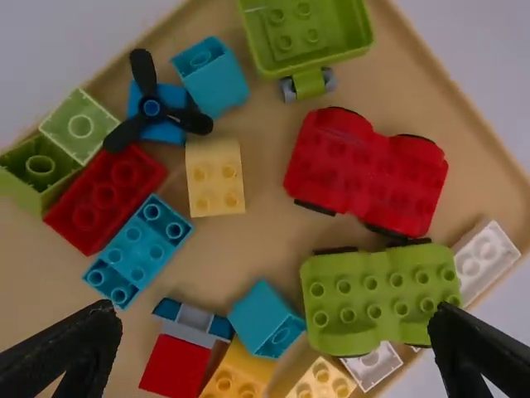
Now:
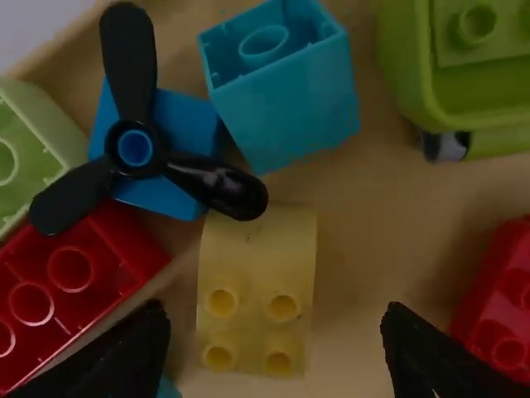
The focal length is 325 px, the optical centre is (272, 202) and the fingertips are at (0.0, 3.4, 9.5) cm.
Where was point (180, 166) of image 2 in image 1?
[172, 115]
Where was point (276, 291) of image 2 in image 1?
[224, 165]
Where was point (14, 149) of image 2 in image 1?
[91, 119]
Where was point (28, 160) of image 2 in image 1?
[98, 123]
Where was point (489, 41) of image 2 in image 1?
[292, 48]
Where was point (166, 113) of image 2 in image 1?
[163, 93]
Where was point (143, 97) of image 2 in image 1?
[152, 86]
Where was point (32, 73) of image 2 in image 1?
[90, 86]
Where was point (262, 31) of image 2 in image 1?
[199, 54]
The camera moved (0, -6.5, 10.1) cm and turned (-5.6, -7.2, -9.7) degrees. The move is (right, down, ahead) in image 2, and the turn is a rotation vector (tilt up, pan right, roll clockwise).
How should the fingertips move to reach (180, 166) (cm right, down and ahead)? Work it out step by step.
Same point in image 1: (172, 115)
Lens distortion: small
Corrected for the turn = (172, 115) rotated by (5.6, 7.2, 9.7) degrees = (231, 70)
Shift in y = 70 - 166 = -96 px
Pixels from centre = 70 - 202 = -132 px
Depth = (focal length × move down - pixels from centre × move ahead) / shift = (325 × (-6.5) - (-132) × 10.1) / (-96) = (-2112.5 - (-1333.2)) / (-96) = -779.3 / (-96) = 8.1 cm
Right of the camera = (x - centre x) × depth / focal length = (180 - 272) × 8.1 / 325 = -2.3 cm
Down from the camera = (y - centre y) × depth / focal length = (166 - 202) × 8.1 / 325 = -0.9 cm
From the fingertips = (right, down, depth) - fingertips = (-2.3, -0.9, 8.1) - (0.0, 3.4, 9.5) = (-2.3, -4.3, -1.4) cm
Is that point where the fingertips would close? no
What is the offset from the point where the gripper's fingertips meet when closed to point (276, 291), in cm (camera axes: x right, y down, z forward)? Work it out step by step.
Same point in image 1: (224, 165)
Lens distortion: small
Corrected for the turn = (224, 165) rotated by (5.6, 7.2, 9.7) degrees = (274, 129)
Shift in y = 129 - 291 = -162 px
Pixels from centre = 129 - 202 = -73 px
Depth = (focal length × move down - pixels from centre × move ahead) / shift = (325 × (-6.5) - (-73) × 10.1) / (-162) = (-2112.5 - (-737.3)) / (-162) = -1375.2 / (-162) = 8.5 cm
Right of the camera = (x - centre x) × depth / focal length = (276 - 272) × 8.5 / 325 = 0.1 cm
Down from the camera = (y - centre y) × depth / focal length = (291 - 202) × 8.5 / 325 = 2.3 cm
From the fingertips = (right, down, depth) - fingertips = (0.1, 2.3, 8.5) - (0.0, 3.4, 9.5) = (0.1, -1.1, -1.0) cm
Is that point where the fingertips would close? maybe
